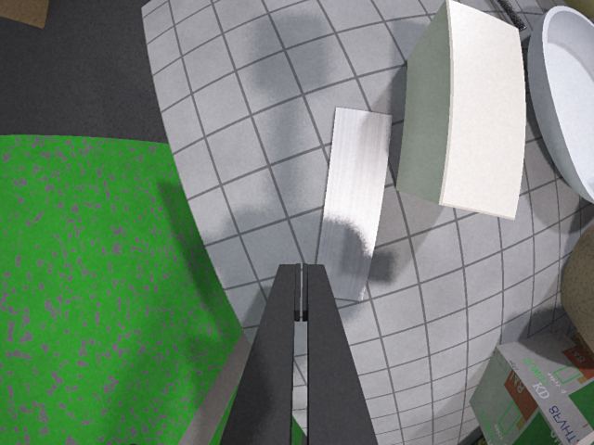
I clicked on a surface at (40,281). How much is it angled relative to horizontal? 90 degrees
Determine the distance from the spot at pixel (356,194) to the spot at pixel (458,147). 6.5 centimeters
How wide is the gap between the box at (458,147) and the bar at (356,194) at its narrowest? 0.7 centimeters
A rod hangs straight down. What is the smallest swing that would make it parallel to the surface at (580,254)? 16 degrees
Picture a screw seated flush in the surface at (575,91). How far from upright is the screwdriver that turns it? 0 degrees
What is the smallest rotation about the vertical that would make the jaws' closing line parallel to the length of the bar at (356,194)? 84 degrees
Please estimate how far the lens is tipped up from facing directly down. 14 degrees
